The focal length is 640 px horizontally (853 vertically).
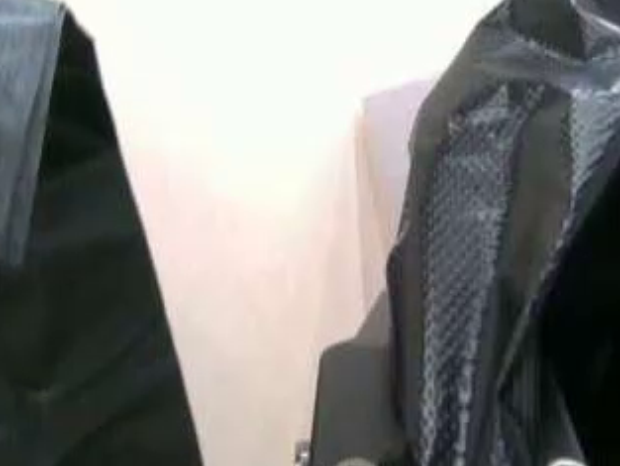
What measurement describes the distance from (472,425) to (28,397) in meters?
0.36

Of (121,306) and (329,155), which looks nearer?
(121,306)

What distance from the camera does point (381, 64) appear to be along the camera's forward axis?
886mm

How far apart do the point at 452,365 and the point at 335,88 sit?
2.346 feet

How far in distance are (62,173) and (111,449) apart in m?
0.14

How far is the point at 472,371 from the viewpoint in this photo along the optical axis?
0.09 meters

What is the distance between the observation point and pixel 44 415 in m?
0.40

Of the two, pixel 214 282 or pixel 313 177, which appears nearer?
pixel 214 282

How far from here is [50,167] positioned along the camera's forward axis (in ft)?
1.37

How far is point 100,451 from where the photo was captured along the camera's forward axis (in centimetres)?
42.5

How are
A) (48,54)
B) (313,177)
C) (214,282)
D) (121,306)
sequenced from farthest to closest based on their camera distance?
(313,177)
(214,282)
(121,306)
(48,54)

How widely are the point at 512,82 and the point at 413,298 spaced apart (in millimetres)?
32

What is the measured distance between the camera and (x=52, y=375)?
0.41 metres

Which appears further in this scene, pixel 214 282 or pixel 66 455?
pixel 214 282

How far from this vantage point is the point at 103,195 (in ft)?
1.46

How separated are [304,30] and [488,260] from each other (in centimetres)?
67.9

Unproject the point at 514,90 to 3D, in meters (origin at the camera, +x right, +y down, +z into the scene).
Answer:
(0.034, -0.017, 0.106)

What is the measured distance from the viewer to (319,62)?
2.532 feet

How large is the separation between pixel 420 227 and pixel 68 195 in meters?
0.36

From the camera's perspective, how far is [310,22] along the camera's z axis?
0.76 metres

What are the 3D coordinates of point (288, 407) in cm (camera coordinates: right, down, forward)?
(-2.1, 13.4, 65.1)

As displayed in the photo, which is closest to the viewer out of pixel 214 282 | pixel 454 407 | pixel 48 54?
pixel 454 407

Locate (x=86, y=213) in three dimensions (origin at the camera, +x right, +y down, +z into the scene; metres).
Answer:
(-0.144, -0.008, 0.435)
